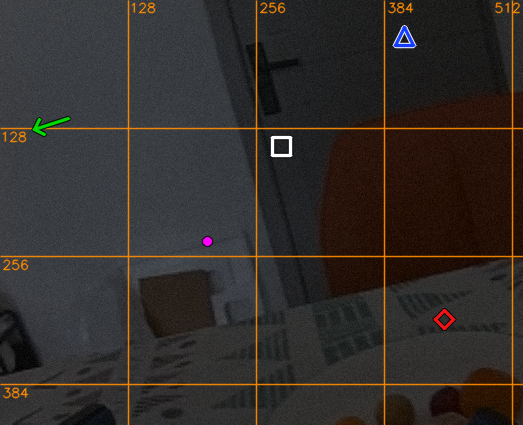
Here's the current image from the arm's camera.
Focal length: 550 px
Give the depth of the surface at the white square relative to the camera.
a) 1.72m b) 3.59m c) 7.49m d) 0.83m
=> a
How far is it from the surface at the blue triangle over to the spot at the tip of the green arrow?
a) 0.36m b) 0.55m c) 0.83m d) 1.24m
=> d
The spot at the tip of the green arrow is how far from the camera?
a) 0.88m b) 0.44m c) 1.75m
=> c
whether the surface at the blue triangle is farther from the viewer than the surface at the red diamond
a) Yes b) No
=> a
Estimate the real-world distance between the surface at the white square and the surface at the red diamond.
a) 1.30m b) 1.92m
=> a
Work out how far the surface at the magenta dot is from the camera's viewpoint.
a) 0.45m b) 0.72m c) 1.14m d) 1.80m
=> d
